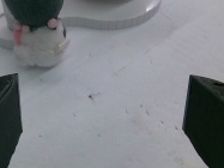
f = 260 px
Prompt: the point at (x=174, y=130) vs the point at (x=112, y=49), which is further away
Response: Looks like the point at (x=112, y=49).

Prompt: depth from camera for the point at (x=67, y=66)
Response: The camera is 28.7 cm from the point at (x=67, y=66).

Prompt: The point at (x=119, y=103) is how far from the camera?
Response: I'd say 26.7 cm.

